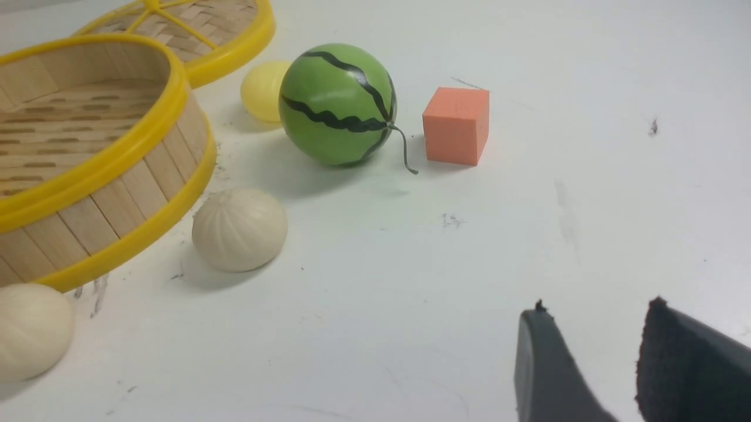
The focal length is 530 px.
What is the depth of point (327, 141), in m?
0.331
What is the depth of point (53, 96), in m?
0.443
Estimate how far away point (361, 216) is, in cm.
33.1
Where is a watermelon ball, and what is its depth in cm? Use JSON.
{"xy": [337, 94], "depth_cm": 31.7}
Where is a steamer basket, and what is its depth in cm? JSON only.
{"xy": [126, 91], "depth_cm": 42.9}
